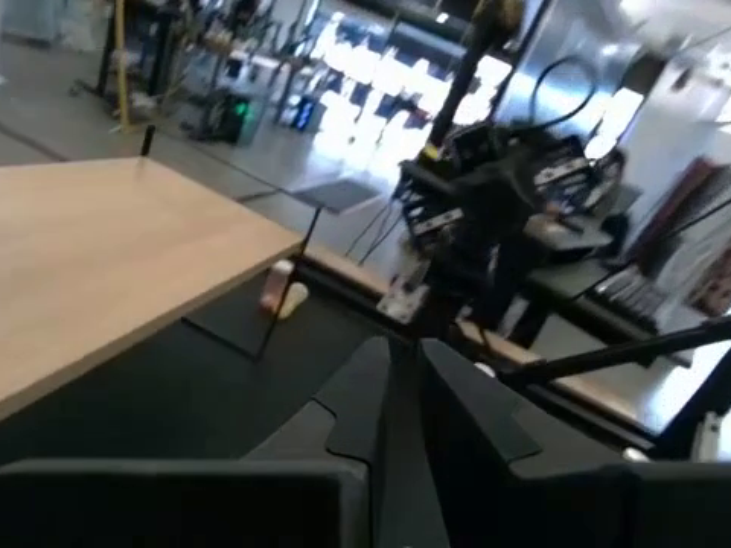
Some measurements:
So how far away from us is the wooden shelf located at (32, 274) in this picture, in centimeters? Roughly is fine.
The camera is 27 cm from the wooden shelf located at (32, 274).
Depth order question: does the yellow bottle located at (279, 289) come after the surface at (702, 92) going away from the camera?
no
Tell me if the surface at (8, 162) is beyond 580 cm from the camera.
no
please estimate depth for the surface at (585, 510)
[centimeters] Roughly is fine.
About 4 cm from the camera.
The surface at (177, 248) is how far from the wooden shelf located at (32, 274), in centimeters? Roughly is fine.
Best guess: 11 cm.
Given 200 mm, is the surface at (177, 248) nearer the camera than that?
no
